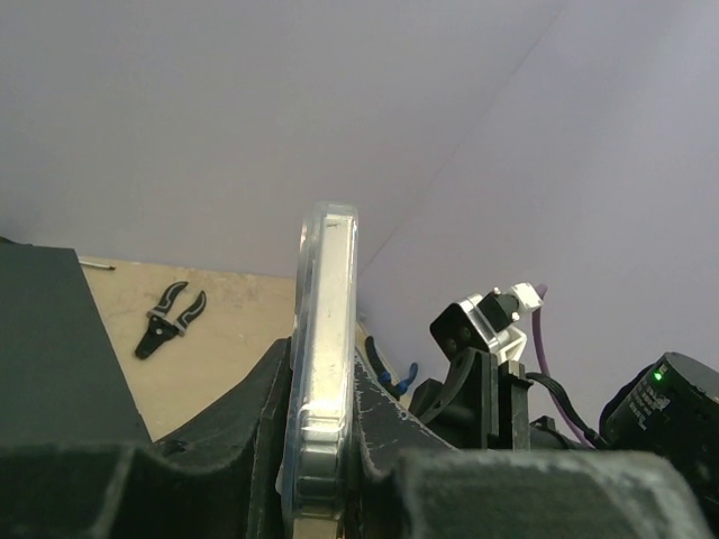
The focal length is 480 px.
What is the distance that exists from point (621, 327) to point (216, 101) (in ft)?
2.085

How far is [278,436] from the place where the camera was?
0.078m

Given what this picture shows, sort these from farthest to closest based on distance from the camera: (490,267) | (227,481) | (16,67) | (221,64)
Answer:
(490,267), (221,64), (16,67), (227,481)

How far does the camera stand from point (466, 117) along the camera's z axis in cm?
86.9

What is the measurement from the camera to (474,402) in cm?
25.2

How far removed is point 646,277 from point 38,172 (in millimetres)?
793

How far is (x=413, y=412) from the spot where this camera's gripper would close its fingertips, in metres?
0.162

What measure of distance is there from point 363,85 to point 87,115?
0.368 m

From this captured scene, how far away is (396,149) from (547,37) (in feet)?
1.018

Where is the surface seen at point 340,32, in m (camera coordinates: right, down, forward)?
(-0.025, -0.307, 0.622)

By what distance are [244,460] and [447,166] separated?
90.5cm

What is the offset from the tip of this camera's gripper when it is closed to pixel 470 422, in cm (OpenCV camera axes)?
(6.8, 5.3, 9.9)

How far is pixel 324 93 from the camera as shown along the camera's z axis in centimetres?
67.3

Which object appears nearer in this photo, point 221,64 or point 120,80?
point 120,80

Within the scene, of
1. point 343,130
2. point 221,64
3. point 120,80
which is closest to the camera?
point 120,80

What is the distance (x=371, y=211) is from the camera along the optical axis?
2.987 feet

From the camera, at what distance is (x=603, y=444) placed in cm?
26.1

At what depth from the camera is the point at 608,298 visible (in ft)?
2.339

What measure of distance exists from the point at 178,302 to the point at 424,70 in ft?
1.656

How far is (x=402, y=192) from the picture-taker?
0.920 m

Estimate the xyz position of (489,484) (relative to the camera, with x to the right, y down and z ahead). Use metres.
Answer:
(0.009, 0.014, 0.032)

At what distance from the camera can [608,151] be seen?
2.393 ft

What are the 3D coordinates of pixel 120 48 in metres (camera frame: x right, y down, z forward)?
(-0.252, -0.233, 0.500)

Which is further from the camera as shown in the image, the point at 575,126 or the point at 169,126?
the point at 575,126

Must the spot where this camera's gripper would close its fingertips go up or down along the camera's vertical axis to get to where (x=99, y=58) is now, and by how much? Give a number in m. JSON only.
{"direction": "up", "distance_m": 0.246}

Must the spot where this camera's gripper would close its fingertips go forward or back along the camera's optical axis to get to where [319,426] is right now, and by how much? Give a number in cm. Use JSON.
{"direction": "back", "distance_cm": 6.6}
